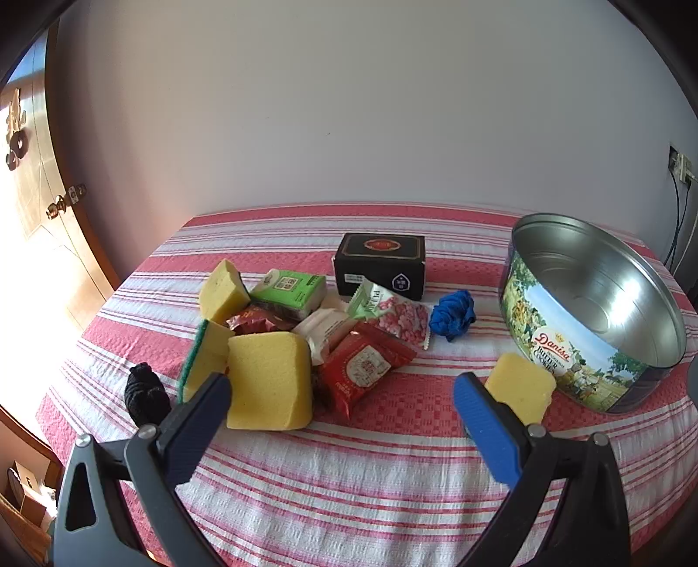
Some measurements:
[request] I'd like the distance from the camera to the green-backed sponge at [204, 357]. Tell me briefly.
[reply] Approximately 0.158 m.
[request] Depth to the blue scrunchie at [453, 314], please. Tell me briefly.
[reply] Roughly 0.207 m.
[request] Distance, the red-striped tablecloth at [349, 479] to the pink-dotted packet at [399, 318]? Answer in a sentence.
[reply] That's roughly 0.132 m.
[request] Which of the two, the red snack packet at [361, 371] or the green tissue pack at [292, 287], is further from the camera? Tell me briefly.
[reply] the green tissue pack
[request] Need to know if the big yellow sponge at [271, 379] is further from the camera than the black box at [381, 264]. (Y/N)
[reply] N.
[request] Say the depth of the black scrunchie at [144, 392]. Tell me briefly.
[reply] Around 0.151 m.
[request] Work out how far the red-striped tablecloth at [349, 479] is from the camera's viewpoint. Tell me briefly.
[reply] Depth: 0.142 m.
